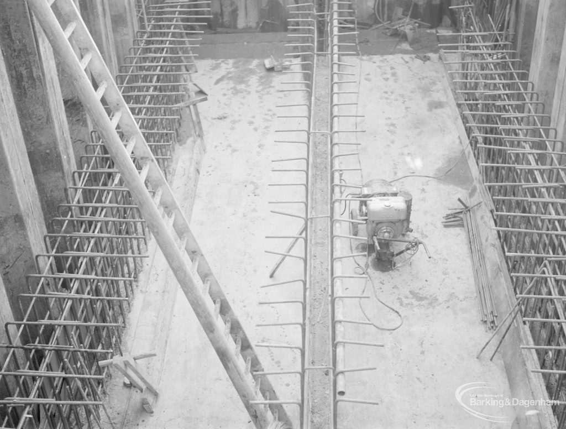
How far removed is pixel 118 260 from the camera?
10.4 metres

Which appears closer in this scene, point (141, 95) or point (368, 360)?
point (368, 360)

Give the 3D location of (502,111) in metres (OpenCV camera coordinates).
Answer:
(3.34, -1.57, 12.42)

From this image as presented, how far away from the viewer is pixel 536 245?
9.67m

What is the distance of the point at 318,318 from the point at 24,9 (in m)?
4.87

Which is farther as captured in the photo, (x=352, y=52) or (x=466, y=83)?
(x=466, y=83)

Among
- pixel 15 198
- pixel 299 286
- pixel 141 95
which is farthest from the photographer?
pixel 141 95

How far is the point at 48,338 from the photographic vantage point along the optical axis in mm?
9453

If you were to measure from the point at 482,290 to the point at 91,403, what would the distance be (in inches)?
213

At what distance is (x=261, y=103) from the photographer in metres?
14.9

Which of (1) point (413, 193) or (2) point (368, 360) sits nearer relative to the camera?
(2) point (368, 360)

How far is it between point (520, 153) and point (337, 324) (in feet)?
15.5

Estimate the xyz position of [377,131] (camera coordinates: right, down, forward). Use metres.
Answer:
(1.63, -1.42, 14.02)

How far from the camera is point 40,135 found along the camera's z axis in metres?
9.61

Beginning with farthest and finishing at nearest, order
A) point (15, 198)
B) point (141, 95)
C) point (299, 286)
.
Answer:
1. point (141, 95)
2. point (299, 286)
3. point (15, 198)

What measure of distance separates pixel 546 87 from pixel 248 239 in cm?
502

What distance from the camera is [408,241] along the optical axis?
1081cm

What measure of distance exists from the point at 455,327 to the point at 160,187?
14.1 ft

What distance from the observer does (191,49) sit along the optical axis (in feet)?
56.1

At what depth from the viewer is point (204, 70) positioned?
1623cm

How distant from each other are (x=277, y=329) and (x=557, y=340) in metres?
3.27

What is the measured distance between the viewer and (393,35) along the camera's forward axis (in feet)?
57.4

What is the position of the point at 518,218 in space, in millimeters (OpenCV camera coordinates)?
(3207, 56, 11102)
